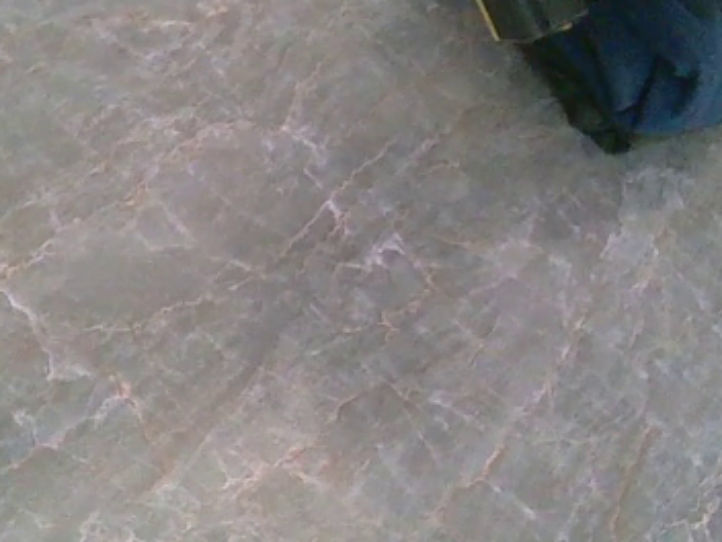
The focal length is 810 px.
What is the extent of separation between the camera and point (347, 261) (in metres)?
0.341

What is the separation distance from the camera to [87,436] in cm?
26.7

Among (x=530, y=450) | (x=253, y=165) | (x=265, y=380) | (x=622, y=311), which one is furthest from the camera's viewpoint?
(x=622, y=311)

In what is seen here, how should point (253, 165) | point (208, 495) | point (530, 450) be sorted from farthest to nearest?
1. point (253, 165)
2. point (530, 450)
3. point (208, 495)

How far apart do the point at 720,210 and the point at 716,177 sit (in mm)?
26

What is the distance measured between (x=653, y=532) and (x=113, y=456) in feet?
0.693

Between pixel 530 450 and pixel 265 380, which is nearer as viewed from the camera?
pixel 265 380

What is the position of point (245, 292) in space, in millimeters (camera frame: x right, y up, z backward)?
(-45, -8, -317)

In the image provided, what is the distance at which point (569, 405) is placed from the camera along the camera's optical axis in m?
0.342

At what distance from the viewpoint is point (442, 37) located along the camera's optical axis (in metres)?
0.445

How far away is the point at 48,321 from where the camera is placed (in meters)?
0.283

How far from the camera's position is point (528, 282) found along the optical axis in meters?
0.371

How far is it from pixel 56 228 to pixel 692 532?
28.0cm

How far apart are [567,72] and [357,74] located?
115mm

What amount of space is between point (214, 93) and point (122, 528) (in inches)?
7.78

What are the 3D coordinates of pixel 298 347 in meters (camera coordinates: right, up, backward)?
(-0.024, -0.030, -0.312)

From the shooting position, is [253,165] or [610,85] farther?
[610,85]

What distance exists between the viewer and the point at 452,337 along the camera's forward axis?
340 mm

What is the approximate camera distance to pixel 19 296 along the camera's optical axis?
0.932 ft

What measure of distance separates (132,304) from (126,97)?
4.04 inches

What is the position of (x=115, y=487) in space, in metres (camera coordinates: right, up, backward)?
(-0.080, -0.070, -0.261)

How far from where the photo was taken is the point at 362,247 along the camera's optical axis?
348 mm
